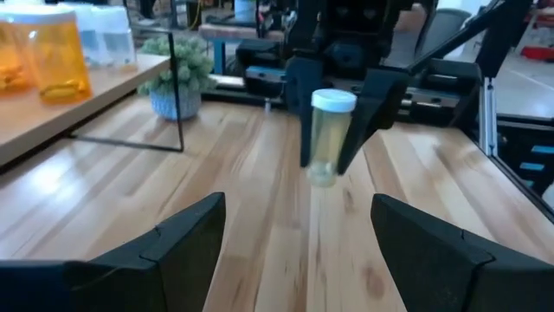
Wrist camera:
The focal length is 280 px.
Q: After turning the printed photo 180 degrees, which side of the white cap near x=331, y=100 is the orange bottle near x=43, y=22 on, left or right?
A: Right.
Q: After swapping the orange bottle near x=43, y=22 with the white cap near x=331, y=100, is the orange bottle near x=43, y=22 on the left or right side of the white cap near x=331, y=100, as seen by the camera?
A: Right.
